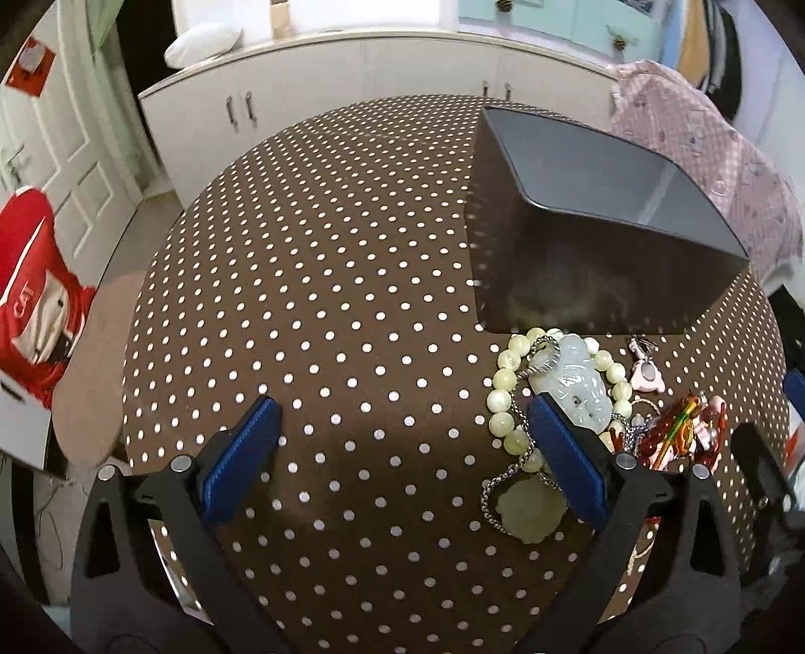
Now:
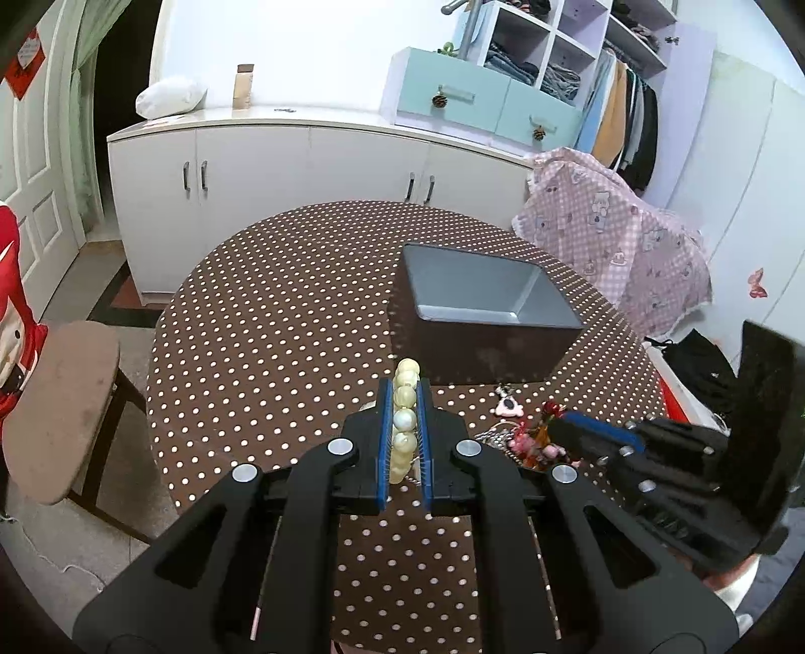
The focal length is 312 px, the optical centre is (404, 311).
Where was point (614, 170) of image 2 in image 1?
[703, 92]
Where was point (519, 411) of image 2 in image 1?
[660, 383]
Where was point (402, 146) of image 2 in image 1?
[470, 52]
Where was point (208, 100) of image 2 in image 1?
[245, 38]
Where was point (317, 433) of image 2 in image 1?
[334, 419]
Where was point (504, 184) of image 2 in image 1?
[586, 98]
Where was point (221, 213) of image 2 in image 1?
hidden
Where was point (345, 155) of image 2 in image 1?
[406, 64]
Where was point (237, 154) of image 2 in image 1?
[283, 79]
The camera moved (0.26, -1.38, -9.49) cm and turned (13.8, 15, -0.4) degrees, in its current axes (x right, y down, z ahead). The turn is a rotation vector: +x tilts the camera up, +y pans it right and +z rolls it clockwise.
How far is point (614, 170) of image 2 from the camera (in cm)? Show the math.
In image 1: (703, 92)
Lens distortion: too large to triangulate
Depth by eye ≈ 99.9 cm
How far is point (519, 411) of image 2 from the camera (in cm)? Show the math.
In image 1: (660, 383)
Lens distortion: too large to triangulate
Depth by eye ≈ 21.9 cm
